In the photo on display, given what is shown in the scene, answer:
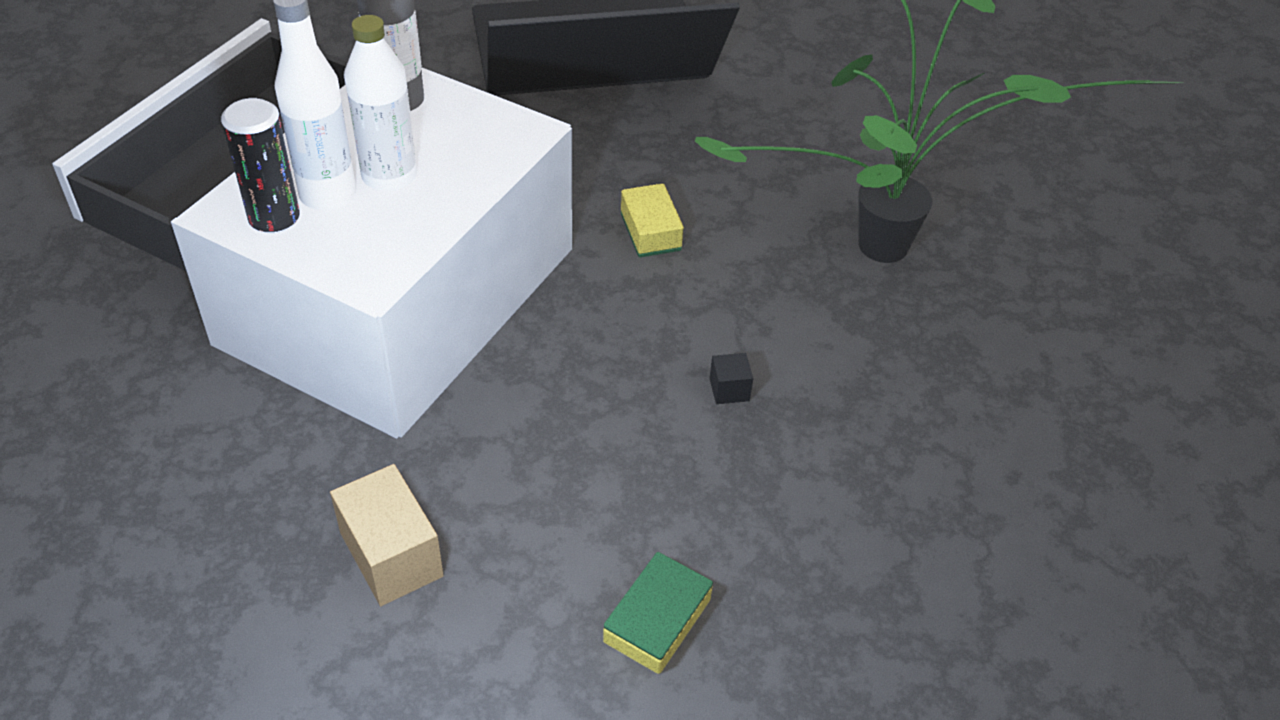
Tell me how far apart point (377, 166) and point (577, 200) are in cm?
36.3

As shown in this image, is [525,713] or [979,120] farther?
[979,120]

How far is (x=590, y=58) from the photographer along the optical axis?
1672 millimetres

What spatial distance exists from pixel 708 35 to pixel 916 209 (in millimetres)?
387

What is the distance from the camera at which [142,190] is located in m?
1.430

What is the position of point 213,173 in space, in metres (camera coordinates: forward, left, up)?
(1.455, 0.501, 0.219)

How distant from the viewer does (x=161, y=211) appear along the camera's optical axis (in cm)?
140.7

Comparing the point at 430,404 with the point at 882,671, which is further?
the point at 430,404

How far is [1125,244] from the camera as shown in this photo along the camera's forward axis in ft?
5.187

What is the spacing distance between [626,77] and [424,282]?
0.634 meters

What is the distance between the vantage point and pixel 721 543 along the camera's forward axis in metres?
1.253

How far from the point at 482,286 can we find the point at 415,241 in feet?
0.383

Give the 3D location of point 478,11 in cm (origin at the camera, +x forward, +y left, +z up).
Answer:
(186.1, 24.3, 52.3)

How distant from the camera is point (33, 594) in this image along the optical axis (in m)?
1.184

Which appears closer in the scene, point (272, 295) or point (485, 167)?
point (272, 295)

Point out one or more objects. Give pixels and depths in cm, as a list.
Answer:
- can (261, 165): 119.5 cm
- bottle (312, 113): 120.0 cm

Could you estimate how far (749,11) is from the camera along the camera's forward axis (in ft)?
6.268

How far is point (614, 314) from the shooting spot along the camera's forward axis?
1.463 meters
